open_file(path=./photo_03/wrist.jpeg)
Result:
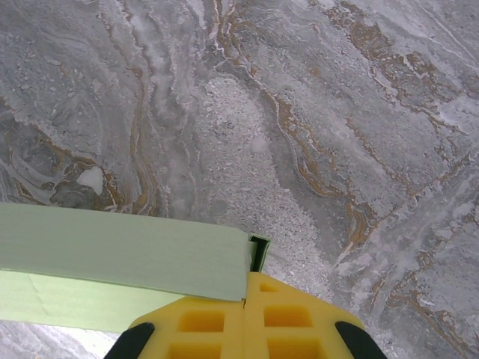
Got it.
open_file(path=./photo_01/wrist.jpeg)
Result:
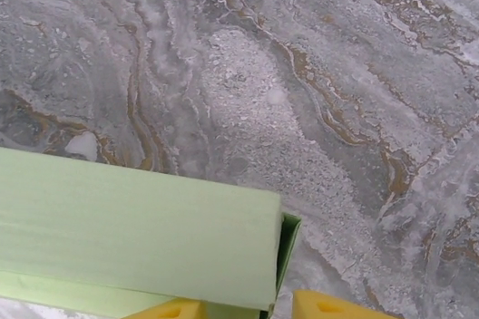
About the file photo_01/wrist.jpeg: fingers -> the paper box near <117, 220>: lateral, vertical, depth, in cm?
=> left by 3.7, then up by 1.8, then forward by 1.5
